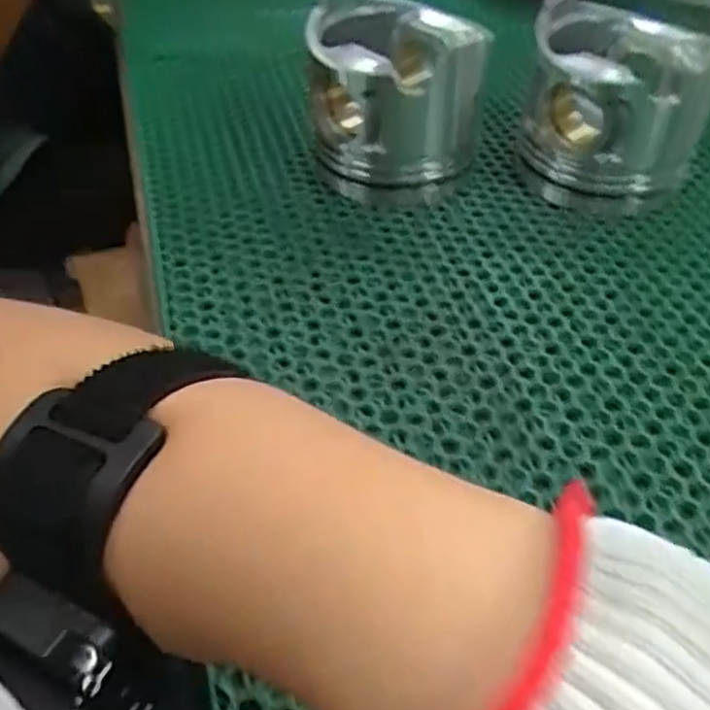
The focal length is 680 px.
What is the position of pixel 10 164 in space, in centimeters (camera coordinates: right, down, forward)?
(-43.1, -23.8, 85.8)

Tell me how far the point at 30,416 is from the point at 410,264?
10.86 inches

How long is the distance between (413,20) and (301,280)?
20.0cm

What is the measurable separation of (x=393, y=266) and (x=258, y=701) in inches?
9.51

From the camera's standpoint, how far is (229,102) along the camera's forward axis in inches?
32.68

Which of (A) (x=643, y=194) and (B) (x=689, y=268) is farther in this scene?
(A) (x=643, y=194)

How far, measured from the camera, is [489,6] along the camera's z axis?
28.45 inches

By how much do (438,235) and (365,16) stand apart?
173mm

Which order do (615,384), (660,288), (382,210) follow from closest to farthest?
(615,384), (660,288), (382,210)

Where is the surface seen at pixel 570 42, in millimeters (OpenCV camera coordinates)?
(138, -200, 425)

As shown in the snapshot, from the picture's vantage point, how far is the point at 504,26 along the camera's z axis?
2.367 ft

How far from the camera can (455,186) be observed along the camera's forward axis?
439 mm

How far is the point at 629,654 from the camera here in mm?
87

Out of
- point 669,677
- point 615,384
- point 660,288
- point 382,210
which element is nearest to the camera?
point 669,677

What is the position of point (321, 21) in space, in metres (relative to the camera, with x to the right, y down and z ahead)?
(-0.021, -0.217, 0.438)

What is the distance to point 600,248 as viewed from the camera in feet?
1.35

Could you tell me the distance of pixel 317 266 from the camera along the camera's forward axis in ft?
1.30

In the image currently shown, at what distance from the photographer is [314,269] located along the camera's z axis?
15.59 inches

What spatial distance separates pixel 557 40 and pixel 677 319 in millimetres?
195

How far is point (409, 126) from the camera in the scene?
1.354 feet

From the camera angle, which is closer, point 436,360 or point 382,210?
point 436,360

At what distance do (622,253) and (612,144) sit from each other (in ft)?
0.21

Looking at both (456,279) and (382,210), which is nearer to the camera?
(456,279)
